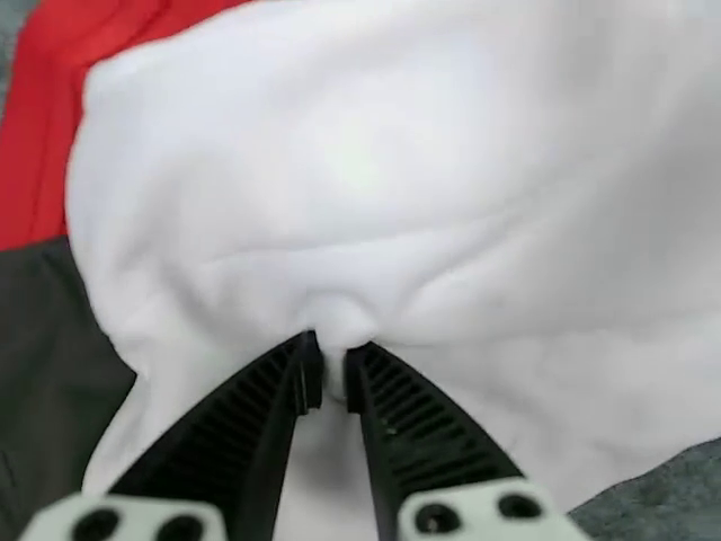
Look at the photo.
[request] Depth of the spot at pixel <679, 415> from the viewer?
A. 39.1 cm B. 23.8 cm C. 14.6 cm
[reply] C.
[request] By what amount is the spot at pixel <455, 216> deeper than the spot at pixel <408, 449>?
A. 1.9 cm B. 3.6 cm
[reply] B.
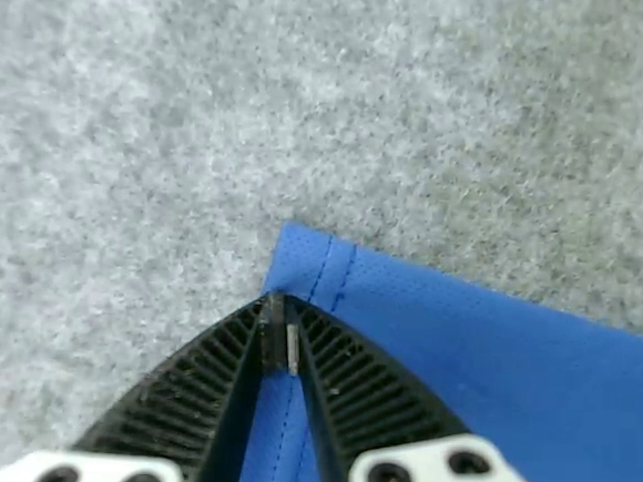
[request] Depth of the spot at pixel <258, 13> from the viewer?
A. 13.3 cm B. 43.5 cm C. 7.3 cm D. 24.0 cm
[reply] A.
